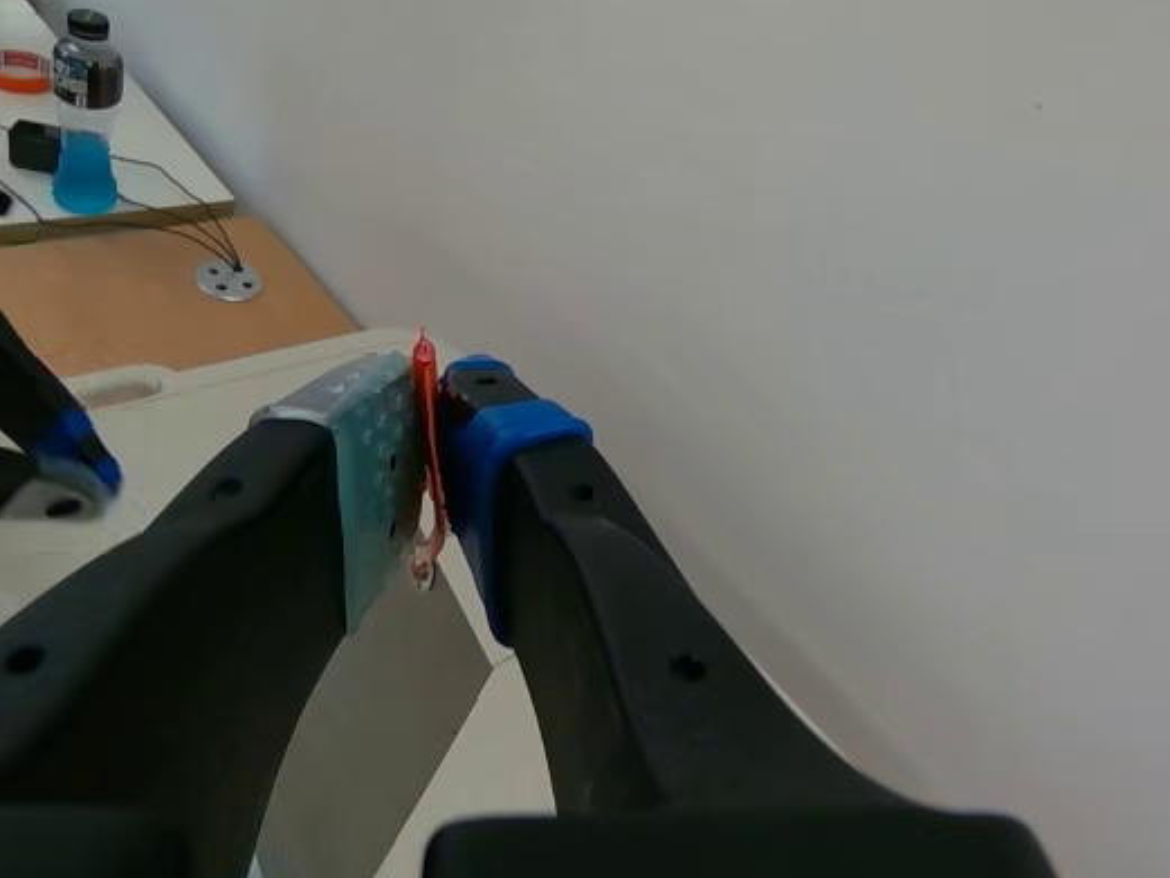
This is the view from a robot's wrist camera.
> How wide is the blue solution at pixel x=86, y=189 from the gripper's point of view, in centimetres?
Approximately 5.9 centimetres.
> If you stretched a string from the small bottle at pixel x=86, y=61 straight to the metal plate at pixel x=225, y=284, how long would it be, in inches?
Approximately 10.4 inches.
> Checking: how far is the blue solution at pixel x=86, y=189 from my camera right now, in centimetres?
Approximately 99.1 centimetres.
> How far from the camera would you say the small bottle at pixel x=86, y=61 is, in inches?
Approximately 34.7 inches.
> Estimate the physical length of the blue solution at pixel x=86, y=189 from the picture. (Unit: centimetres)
Approximately 8.8 centimetres.
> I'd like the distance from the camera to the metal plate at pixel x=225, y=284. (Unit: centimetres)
Approximately 99.1 centimetres.
